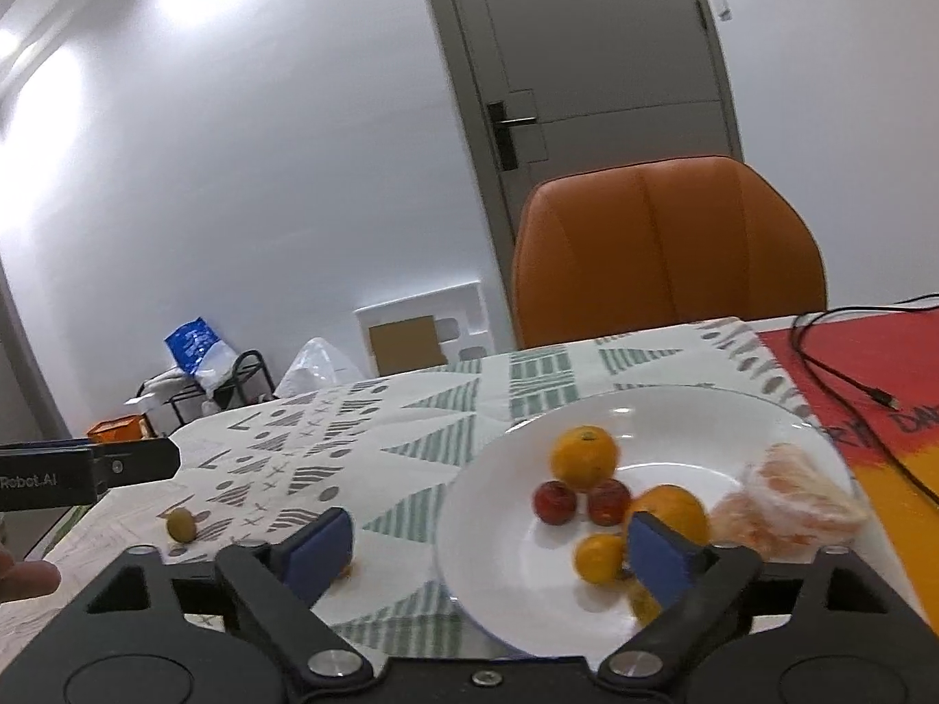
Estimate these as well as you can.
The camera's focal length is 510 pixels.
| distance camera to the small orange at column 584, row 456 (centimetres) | 28.0 |
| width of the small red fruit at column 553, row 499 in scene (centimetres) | 2.4 |
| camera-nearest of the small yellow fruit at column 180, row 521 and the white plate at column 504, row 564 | white plate |
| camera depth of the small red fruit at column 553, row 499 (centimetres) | 26.7 |
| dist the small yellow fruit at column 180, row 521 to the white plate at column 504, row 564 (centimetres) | 26.3 |
